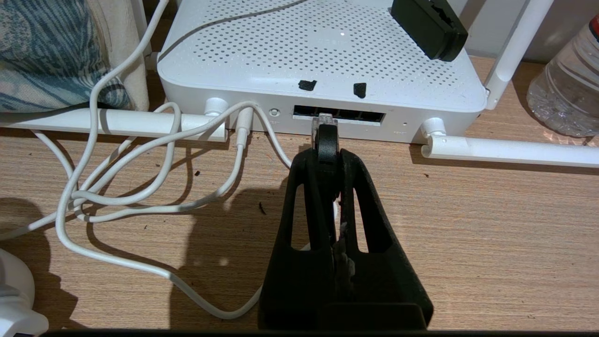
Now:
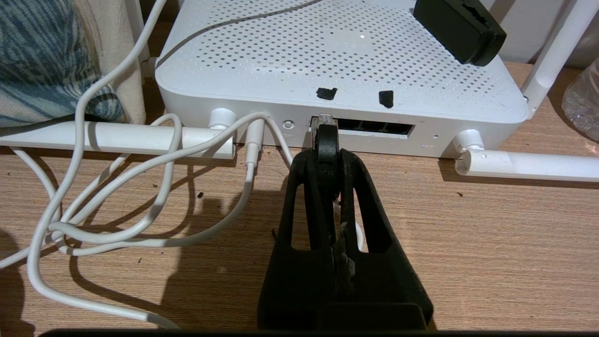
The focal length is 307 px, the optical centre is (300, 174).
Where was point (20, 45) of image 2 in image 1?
[45, 43]
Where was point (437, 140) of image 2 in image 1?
[406, 127]
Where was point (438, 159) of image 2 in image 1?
[409, 144]
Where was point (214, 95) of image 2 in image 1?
[209, 86]
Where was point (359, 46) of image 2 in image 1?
[338, 43]
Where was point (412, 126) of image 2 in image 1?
[384, 114]
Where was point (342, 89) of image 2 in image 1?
[321, 81]
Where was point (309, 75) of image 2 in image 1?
[293, 69]
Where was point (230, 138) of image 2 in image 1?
[223, 124]
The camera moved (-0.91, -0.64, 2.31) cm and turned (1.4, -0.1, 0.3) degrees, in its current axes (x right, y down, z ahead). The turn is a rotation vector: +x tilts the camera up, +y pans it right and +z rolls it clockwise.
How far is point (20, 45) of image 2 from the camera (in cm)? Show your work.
Match in image 1: (45, 43)
Lens distortion: small
With the camera's turn undone = (45, 43) rotated by (-1.4, 0.1, -0.3) degrees = (48, 53)
Parallax in x = 48 - 20 = 28 px
Pixels from centre = 48 - 300 = -252 px
Depth = (focal length × move right - pixels from centre × move ahead) / parallax = (307 × (-0.91) - (-252) × 2.31) / 28 = (-279.37 - (-582.12)) / 28 = 302.75 / 28 = 10.8 cm
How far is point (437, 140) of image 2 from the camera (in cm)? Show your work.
Match in image 1: (406, 127)
Lens distortion: small
With the camera's turn undone = (406, 127) rotated by (-1.4, 0.1, -0.3) degrees = (406, 134)
Parallax in x = 406 - 437 = -31 px
Pixels from centre = 406 - 300 = 106 px
Depth = (focal length × move right - pixels from centre × move ahead) / parallax = (307 × (-0.91) - 106 × 2.31) / (-31) = (-279.37 - 244.86) / (-31) = -524.23 / (-31) = 16.9 cm
